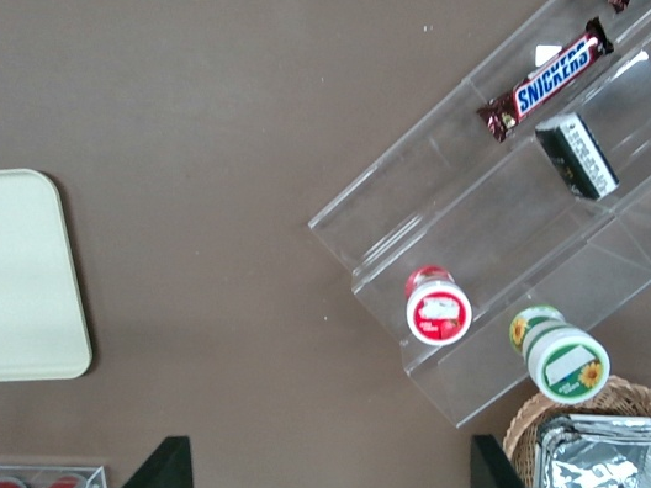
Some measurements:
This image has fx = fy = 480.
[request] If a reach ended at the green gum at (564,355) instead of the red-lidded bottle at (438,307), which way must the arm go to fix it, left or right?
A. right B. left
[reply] B
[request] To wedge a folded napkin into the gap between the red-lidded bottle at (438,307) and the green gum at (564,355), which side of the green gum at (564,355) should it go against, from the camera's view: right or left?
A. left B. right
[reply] A
